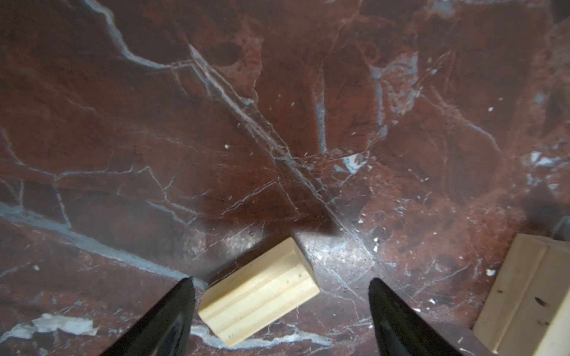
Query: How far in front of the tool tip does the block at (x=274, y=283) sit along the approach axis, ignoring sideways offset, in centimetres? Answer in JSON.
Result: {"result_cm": 0.9}
